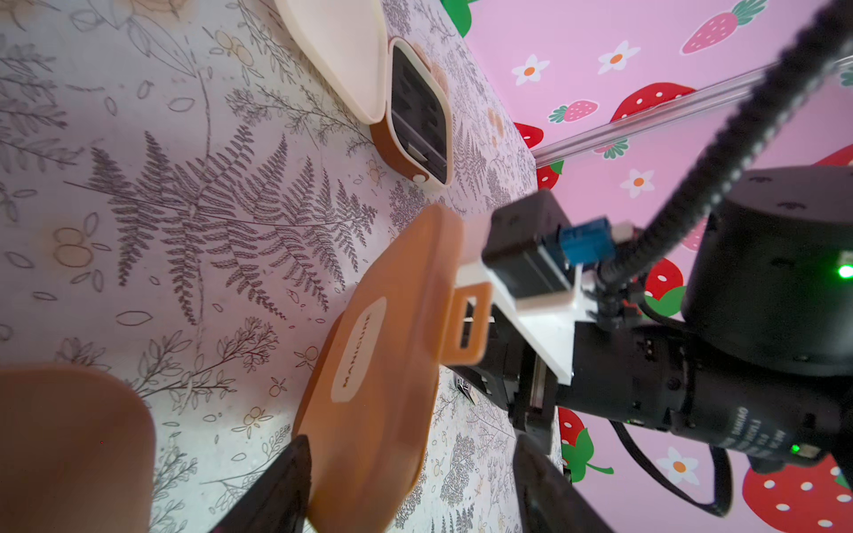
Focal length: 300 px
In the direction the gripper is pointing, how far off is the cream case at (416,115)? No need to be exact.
24 centimetres.
